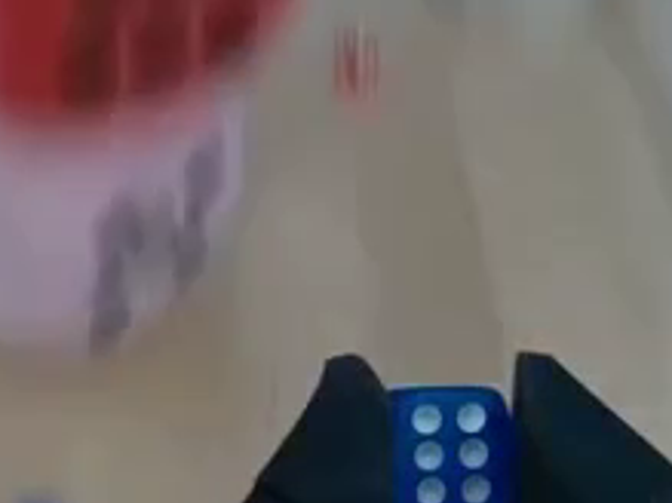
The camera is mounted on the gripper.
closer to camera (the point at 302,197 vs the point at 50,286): The point at 50,286
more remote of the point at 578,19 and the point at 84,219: The point at 578,19
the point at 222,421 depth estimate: 29.9 centimetres
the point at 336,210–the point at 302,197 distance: 1.3 centimetres
